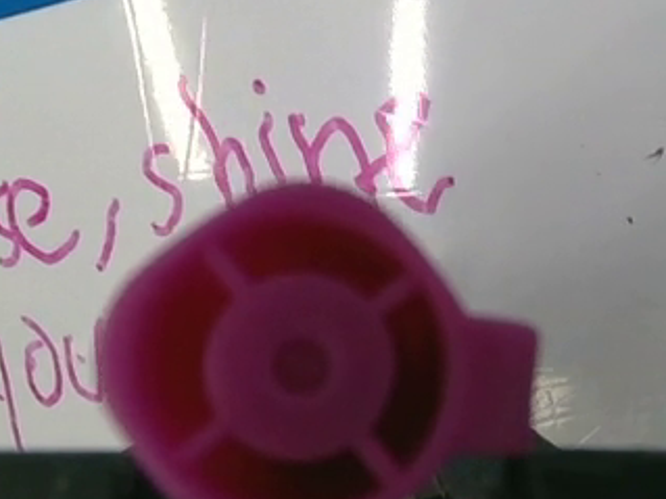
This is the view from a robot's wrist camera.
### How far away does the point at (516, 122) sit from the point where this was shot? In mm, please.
167 millimeters, roughly.

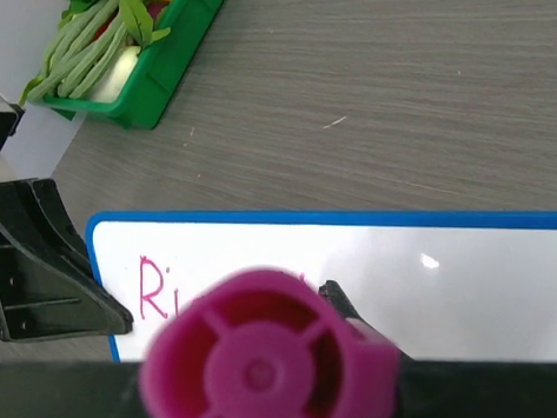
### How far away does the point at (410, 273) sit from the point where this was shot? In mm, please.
172 millimeters, roughly.

